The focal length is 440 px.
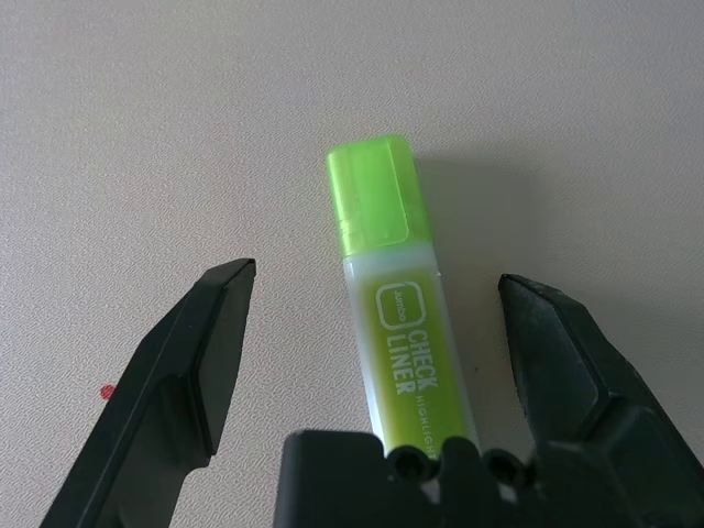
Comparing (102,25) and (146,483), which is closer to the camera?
(146,483)

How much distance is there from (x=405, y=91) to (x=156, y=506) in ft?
0.401

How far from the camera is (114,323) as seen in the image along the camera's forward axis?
127 millimetres

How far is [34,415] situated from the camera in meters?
0.125

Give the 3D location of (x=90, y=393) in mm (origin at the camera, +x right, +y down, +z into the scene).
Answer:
(-74, 36, 123)

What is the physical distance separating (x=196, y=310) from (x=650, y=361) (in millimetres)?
108

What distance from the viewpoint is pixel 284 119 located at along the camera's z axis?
136 mm

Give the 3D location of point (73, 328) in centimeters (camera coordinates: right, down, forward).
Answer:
(-8.3, 1.8, 12.9)

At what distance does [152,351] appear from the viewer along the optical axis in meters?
0.080

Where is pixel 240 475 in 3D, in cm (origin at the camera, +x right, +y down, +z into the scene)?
(-2.9, 5.4, 11.3)

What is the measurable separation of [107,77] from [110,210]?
51mm

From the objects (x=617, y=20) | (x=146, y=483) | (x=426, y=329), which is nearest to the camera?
(x=146, y=483)

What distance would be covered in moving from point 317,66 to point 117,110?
0.069 m

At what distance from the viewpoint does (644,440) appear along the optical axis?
0.226 feet

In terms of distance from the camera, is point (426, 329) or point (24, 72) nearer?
point (426, 329)

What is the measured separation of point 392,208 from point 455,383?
0.043m

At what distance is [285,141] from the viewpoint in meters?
0.134

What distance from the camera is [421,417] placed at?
0.096m

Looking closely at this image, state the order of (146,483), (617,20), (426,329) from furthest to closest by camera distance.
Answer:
1. (617,20)
2. (426,329)
3. (146,483)

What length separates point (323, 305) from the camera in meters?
0.121

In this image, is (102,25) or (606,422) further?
(102,25)

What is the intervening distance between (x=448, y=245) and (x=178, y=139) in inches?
3.61

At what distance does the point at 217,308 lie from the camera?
3.61 inches
